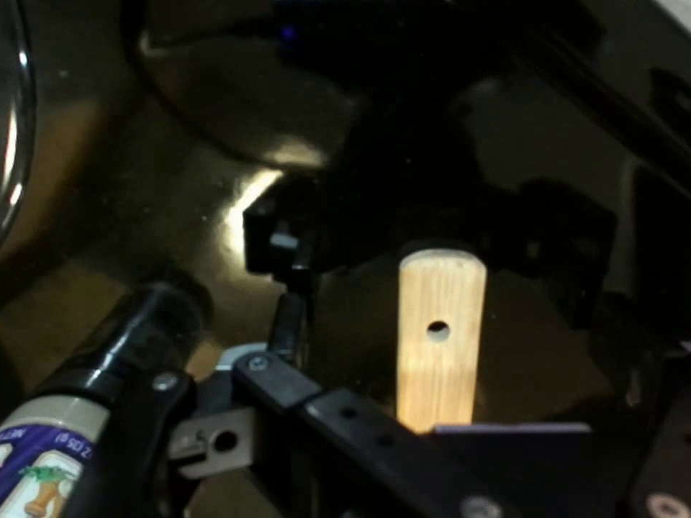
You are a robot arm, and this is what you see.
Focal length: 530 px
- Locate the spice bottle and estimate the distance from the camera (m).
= (33, 439), 0.16 m
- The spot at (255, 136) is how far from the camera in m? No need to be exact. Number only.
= 0.15
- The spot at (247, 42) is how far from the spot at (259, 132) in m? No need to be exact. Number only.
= 0.02
